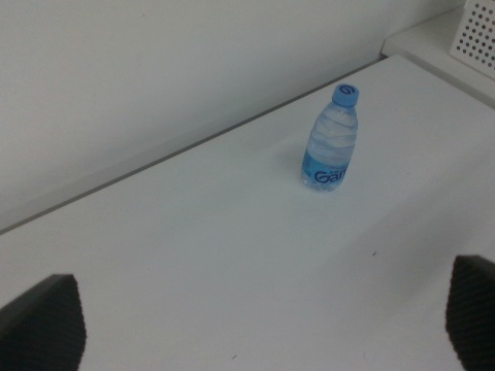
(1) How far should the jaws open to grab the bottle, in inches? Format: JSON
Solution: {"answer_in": 2.4}
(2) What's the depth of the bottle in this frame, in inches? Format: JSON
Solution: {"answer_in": 24.9}
